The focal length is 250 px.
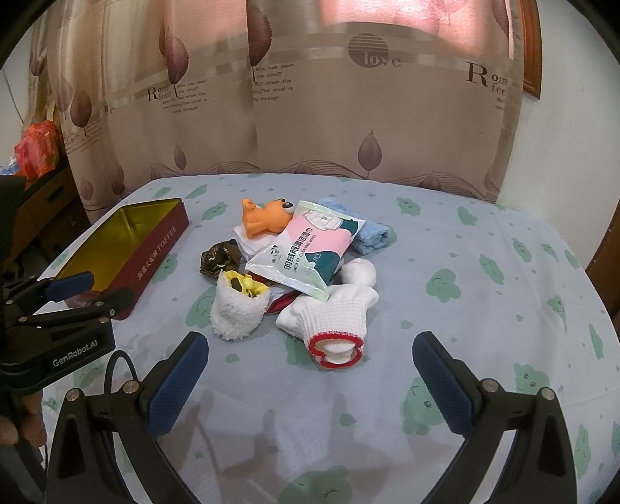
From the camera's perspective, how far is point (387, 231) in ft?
1.052

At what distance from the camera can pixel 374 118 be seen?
0.431 metres

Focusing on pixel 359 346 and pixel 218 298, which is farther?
pixel 218 298

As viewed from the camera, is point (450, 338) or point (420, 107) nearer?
point (450, 338)

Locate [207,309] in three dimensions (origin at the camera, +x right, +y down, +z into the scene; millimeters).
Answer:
(-117, 64, 256)

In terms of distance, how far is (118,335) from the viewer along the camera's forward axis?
217 millimetres

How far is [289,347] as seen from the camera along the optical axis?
0.220 metres

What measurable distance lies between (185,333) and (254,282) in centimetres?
9.7

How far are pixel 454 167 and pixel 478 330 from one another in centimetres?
36.6

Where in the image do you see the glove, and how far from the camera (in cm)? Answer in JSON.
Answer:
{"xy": [332, 315], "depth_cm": 20.2}

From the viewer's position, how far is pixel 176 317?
0.246 metres

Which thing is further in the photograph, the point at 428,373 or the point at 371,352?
the point at 371,352

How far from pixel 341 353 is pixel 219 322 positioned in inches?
4.76

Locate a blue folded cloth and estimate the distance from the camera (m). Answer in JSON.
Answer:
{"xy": [371, 234], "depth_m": 0.305}

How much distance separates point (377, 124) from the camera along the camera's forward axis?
17.26 inches

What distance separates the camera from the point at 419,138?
42.8 centimetres

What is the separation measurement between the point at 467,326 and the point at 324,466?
0.205 meters

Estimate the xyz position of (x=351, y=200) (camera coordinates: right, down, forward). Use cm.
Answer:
(7.8, -9.7, 45.1)

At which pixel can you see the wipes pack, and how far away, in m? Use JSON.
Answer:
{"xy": [308, 250], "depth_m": 0.249}

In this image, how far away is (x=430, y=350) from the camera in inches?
3.27
